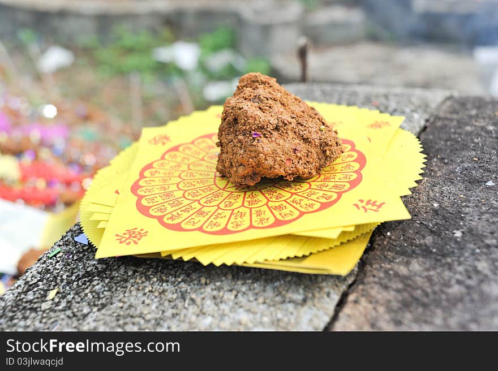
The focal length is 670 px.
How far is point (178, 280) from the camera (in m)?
0.433
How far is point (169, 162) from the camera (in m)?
0.522
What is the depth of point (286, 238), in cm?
42.3
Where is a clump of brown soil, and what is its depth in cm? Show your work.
Pixel: (271, 134)
Endpoints: (222, 120), (339, 154)
Size in pixels = sqrt((339 - 222)^2 + (154 - 120)^2) = 122 px
Actual size ≈ 8.7 cm
Distance = focal length * actual size / size in pixels = 670 * 8.7 / 122 = 47.8 cm
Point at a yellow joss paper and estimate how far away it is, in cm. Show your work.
Pixel: (258, 211)
Endpoints: (86, 206), (407, 154)
Size in pixels = sqrt((407 - 86)^2 + (206 - 154)^2) = 325 px
Actual size ≈ 22.5 cm
Distance = focal length * actual size / size in pixels = 670 * 22.5 / 325 = 46.4 cm
